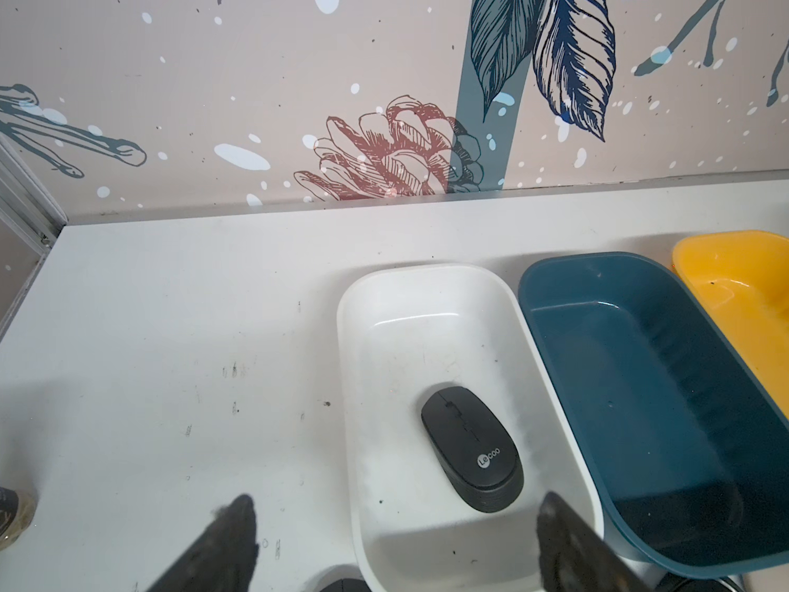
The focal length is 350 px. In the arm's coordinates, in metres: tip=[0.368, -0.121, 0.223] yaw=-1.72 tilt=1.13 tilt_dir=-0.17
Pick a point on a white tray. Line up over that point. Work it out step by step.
White tray: pixel (430, 324)
Spot straight below the gripper: (382, 566)
Offset right in the image ~ 0.046 m
Offset up in the image ~ 0.199 m
Image right, in the arm's axes = (cos(yaw), sin(yaw)) = (cos(-1.72), sin(-1.72)) = (-0.149, -0.989)
Image up, in the arm's axes = (-sin(yaw), cos(yaw)) = (0.989, -0.149)
Move = offset right * image right + offset up * image up = 0.046 * (-0.149, -0.989) + 0.199 * (0.989, -0.149) = (0.190, -0.075) m
New position = tip + move = (0.368, -0.121) + (0.190, -0.075) = (0.558, -0.196) m
Distance to move = sqrt(0.190**2 + (-0.075)**2) = 0.204 m
Lined up before the move (within 0.02 m)? 0.204 >= 0.02, so no
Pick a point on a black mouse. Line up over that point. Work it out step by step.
Black mouse: pixel (472, 443)
Spot straight below the gripper: (382, 566)
Offset right in the image ~ 0.069 m
Offset up in the image ~ 0.075 m
Image right, in the arm's axes = (cos(yaw), sin(yaw)) = (cos(-1.72), sin(-1.72)) = (-0.149, -0.989)
Image up, in the arm's axes = (-sin(yaw), cos(yaw)) = (0.989, -0.149)
Move = offset right * image right + offset up * image up = 0.069 * (-0.149, -0.989) + 0.075 * (0.989, -0.149) = (0.064, -0.079) m
New position = tip + move = (0.368, -0.121) + (0.064, -0.079) = (0.432, -0.200) m
Distance to move = sqrt(0.064**2 + (-0.079)**2) = 0.102 m
Lined up before the move (within 0.02 m)? 0.102 >= 0.02, so no
